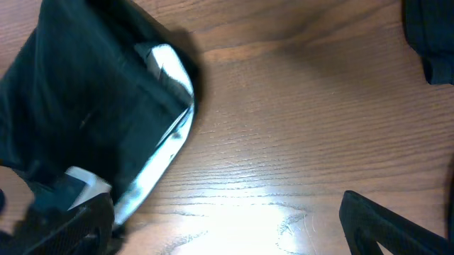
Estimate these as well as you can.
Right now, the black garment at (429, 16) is 25.9 centimeters from the gripper tips.
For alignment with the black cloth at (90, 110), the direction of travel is left.
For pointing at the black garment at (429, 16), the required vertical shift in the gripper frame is up.
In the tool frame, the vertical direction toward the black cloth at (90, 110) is down.
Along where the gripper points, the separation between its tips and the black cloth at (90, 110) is 19.6 centimeters.
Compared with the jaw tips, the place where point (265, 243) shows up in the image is lower.
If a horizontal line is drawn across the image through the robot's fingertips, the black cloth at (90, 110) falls above it.
